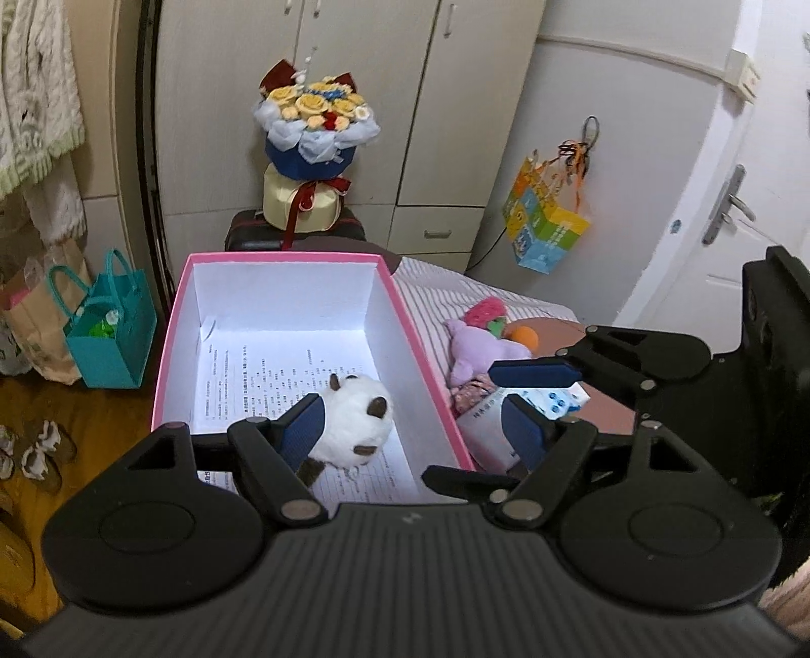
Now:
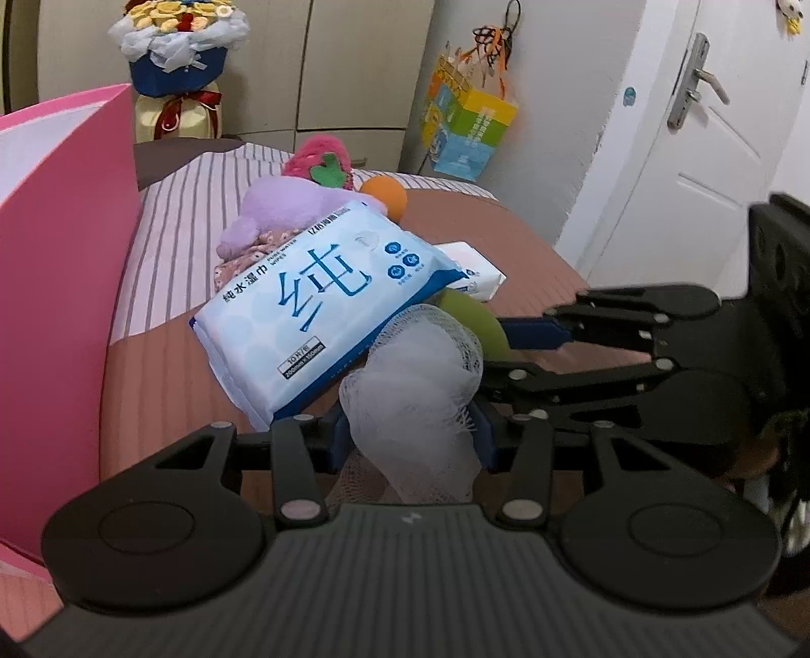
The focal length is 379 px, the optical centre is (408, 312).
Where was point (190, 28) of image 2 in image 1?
[334, 127]
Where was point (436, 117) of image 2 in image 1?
[521, 216]
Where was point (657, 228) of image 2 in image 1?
[685, 316]
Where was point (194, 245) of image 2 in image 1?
hidden
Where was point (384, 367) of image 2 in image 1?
hidden
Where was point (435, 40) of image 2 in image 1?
[518, 135]
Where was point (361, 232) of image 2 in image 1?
hidden
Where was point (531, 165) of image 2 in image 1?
[594, 268]
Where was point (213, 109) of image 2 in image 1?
[342, 194]
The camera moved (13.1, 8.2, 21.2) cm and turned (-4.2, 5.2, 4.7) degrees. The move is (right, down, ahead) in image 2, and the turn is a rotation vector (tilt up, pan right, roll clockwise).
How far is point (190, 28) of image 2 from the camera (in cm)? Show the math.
In image 1: (334, 127)
Lens distortion: too large to triangulate
Depth ≈ 41.9 cm
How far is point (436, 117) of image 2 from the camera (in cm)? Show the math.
In image 1: (521, 216)
Lens distortion: too large to triangulate
Depth ≈ 76.4 cm
